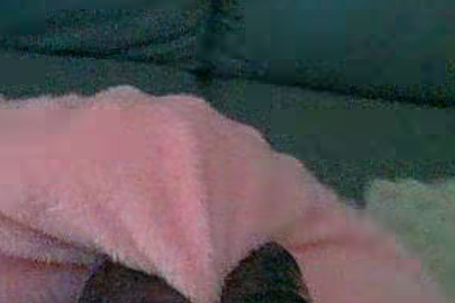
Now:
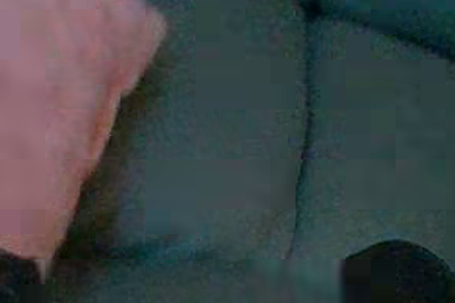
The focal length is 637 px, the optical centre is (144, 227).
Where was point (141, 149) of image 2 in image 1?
hidden
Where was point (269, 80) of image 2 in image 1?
hidden
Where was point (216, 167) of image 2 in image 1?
hidden
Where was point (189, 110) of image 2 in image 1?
hidden
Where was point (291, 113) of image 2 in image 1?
hidden
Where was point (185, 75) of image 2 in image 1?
hidden
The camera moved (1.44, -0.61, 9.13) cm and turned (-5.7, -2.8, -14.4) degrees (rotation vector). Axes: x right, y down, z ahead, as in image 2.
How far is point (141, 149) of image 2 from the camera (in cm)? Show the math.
In image 1: hidden, so can't triangulate
Depth by eye: about 28.0 cm
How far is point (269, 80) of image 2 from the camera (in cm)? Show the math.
In image 1: hidden, so can't triangulate
Depth by eye: about 34.3 cm
